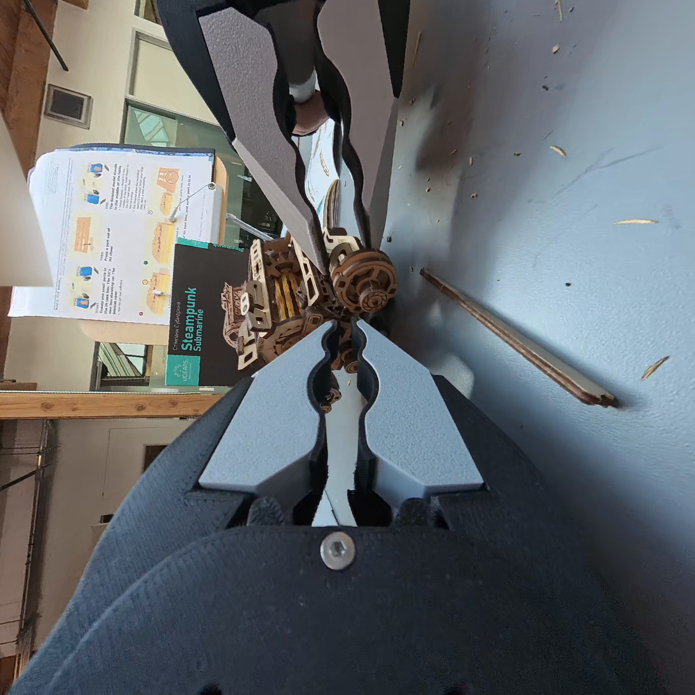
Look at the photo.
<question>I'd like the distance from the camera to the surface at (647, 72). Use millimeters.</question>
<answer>69 mm</answer>
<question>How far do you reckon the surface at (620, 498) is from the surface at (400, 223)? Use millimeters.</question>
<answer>156 mm</answer>
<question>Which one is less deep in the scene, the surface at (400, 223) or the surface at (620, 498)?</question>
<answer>the surface at (620, 498)</answer>
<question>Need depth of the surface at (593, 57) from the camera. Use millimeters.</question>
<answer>81 mm</answer>
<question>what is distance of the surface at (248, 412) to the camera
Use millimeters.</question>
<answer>83 mm</answer>
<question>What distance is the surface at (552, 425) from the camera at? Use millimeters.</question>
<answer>85 mm</answer>
